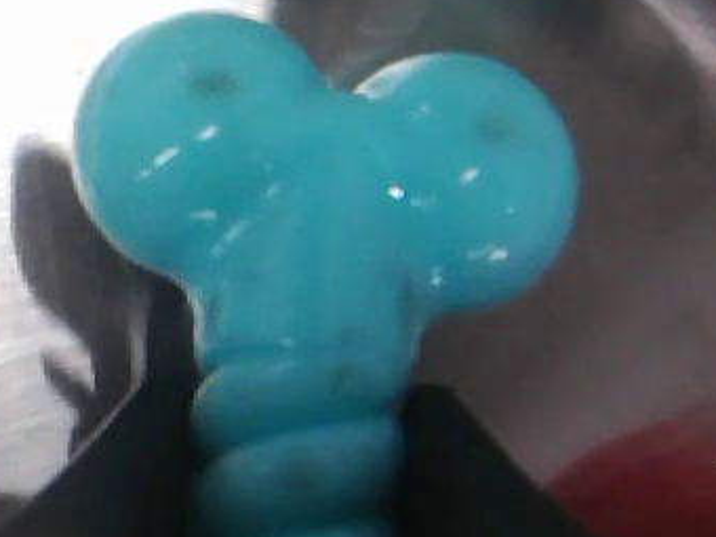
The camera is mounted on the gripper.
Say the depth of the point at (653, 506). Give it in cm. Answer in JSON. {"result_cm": 15.1}
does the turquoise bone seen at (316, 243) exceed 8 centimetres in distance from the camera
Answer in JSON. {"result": true}
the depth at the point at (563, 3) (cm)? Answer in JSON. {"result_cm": 14.1}
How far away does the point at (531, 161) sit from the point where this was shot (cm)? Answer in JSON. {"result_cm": 11.3}
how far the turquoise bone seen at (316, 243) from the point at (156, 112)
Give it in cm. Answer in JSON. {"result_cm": 2.1}
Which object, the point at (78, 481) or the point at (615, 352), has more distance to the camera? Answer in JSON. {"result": "point at (615, 352)"}
